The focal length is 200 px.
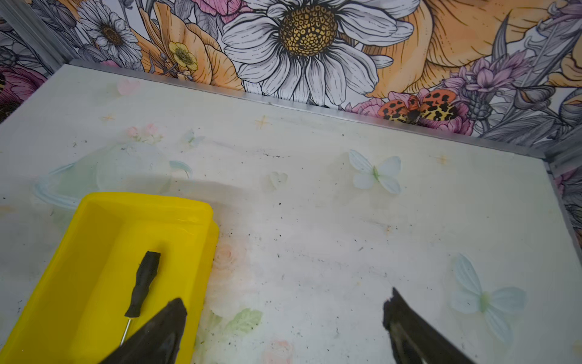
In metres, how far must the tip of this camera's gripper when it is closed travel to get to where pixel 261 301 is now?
0.228

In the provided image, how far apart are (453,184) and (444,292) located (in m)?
0.189

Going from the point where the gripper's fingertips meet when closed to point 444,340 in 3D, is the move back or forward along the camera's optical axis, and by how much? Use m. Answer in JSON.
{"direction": "back", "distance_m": 0.027}

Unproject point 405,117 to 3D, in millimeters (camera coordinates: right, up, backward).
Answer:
(271, 155, -460)

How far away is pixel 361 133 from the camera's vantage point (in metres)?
0.430

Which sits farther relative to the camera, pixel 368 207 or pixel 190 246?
pixel 368 207

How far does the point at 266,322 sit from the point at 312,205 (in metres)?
0.181

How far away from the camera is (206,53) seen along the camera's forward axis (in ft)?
1.467

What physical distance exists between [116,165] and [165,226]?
0.556 feet

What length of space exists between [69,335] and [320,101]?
562 mm

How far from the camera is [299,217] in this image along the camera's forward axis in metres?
0.351

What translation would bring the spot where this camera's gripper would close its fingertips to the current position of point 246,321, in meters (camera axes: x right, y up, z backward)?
(-0.054, -0.120, -0.192)

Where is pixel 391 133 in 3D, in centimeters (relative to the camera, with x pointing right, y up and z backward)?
(22.4, 11.4, -43.2)

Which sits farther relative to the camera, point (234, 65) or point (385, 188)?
point (234, 65)

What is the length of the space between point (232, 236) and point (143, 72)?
1.630 ft

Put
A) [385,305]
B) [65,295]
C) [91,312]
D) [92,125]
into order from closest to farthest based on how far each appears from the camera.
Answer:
[385,305], [65,295], [91,312], [92,125]

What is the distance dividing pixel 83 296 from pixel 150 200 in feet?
0.500

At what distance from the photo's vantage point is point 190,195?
0.363 m

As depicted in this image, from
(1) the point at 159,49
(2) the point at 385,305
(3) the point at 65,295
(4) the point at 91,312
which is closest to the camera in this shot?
(2) the point at 385,305

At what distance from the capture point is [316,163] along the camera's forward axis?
15.64 inches

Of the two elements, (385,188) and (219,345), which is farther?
(385,188)

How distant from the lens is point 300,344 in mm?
276

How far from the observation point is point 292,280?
1.014 feet

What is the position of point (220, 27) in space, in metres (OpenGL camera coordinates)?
(-0.126, 0.296, -0.395)

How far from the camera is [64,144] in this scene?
40.5cm

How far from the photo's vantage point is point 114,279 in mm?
301

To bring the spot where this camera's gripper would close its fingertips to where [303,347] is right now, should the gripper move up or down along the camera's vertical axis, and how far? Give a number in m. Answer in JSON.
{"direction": "down", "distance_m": 0.146}
